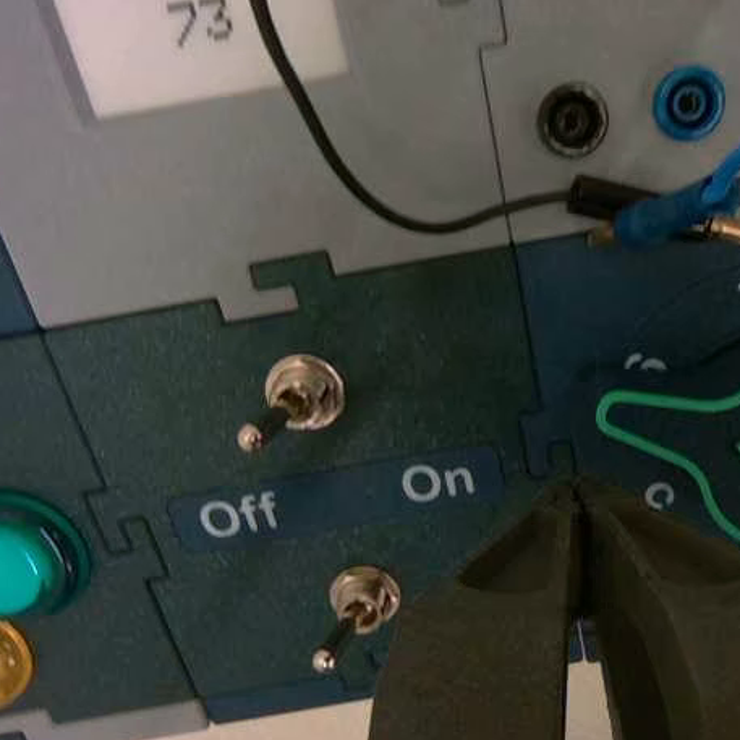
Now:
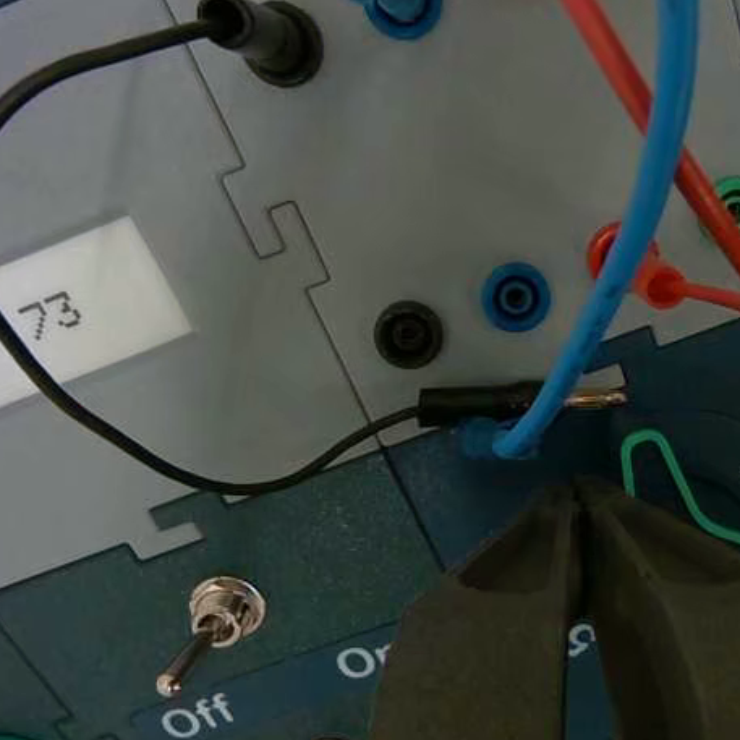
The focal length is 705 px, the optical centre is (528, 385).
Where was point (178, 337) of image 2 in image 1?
[332, 74]
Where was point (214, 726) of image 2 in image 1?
[254, 529]
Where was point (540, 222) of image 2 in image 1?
[730, 28]
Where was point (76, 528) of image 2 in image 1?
[167, 270]
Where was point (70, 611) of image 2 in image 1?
[135, 365]
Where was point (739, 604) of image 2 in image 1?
on the gripper
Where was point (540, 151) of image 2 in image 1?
out of view
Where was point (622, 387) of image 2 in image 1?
out of view
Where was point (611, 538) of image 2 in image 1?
on the gripper
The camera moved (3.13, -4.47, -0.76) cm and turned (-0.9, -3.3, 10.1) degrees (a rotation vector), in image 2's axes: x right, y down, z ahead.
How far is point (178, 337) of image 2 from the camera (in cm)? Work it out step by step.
Same point in image 1: (332, 74)
Lens distortion: small
Without the rotation = (332, 74) rotated by (0.9, 3.3, -10.1) degrees = (322, 101)
Parallax in y = 101 - 337 = -236 px
Pixels from centre = 101 - 385 = -284 px
Depth = (focal length * move down - pixels from centre * move ahead) / parallax = (705 * (-4.47) - (-284) * (-0.76)) / (-236) = (-3151.35 - 215.84) / (-236) = -3367.19 / (-236) = 14.3 cm
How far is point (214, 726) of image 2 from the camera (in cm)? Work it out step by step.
Same point in image 1: (254, 529)
Lens distortion: small
Without the rotation = (254, 529) rotated by (0.9, 3.3, -10.1) degrees = (328, 556)
Parallax in y = 556 - 726 = -170 px
Pixels from centre = 556 - 385 = 171 px
Depth = (focal length * move down - pixels from centre * move ahead) / parallax = (705 * (-4.47) - 171 * (-0.76)) / (-170) = (-3151.35 - (-129.96)) / (-170) = -3021.39 / (-170) = 17.8 cm
